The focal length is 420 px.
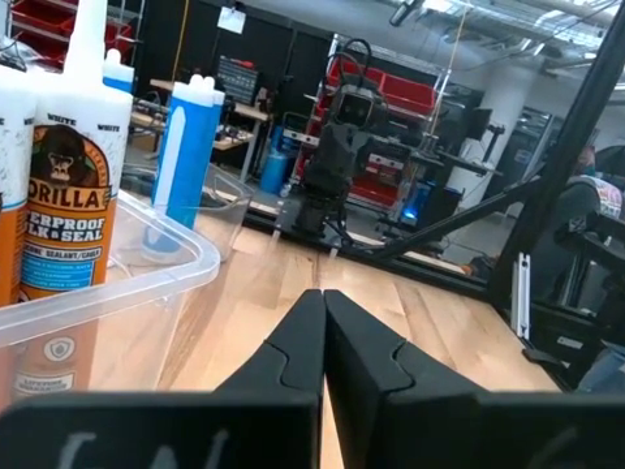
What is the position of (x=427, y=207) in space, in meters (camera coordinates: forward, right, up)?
(4.310, 1.147, 0.267)

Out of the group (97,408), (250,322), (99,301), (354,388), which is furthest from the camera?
(250,322)

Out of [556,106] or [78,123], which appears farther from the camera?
[556,106]

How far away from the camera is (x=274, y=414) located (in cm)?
3.4

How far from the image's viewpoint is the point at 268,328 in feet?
1.492

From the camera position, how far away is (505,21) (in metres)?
4.496

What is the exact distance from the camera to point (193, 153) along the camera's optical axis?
1.595 ft

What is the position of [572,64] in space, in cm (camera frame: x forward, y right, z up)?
(457.6, 271.7, 178.4)

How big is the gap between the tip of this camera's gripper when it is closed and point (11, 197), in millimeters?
153

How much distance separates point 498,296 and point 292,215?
1.320 feet

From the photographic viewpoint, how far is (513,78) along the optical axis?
181.62 inches

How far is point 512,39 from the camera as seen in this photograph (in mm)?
4545

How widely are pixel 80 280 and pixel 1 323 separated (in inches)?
3.16

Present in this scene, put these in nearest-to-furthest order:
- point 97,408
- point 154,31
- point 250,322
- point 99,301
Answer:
point 97,408 → point 99,301 → point 250,322 → point 154,31

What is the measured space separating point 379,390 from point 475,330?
0.645 meters

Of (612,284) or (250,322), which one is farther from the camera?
(612,284)

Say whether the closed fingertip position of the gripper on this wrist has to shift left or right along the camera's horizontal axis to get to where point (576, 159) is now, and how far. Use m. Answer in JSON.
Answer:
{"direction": "right", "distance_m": 0.422}

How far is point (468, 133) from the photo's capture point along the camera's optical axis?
14.932ft

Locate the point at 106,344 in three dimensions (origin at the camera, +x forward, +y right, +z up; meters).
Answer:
(0.207, -0.105, -0.056)

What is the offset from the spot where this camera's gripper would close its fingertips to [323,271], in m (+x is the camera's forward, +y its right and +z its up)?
(0.558, 0.013, -0.038)

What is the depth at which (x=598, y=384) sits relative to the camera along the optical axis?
0.809m

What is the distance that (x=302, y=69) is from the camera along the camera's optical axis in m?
4.442

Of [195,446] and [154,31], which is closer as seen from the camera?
[195,446]

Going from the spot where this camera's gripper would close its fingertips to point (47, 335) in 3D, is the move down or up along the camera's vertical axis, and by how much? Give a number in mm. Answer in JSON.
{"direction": "down", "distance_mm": 21}

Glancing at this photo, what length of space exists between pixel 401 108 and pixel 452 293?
3.869 m

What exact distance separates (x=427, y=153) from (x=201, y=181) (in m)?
4.167

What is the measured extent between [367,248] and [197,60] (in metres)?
4.324
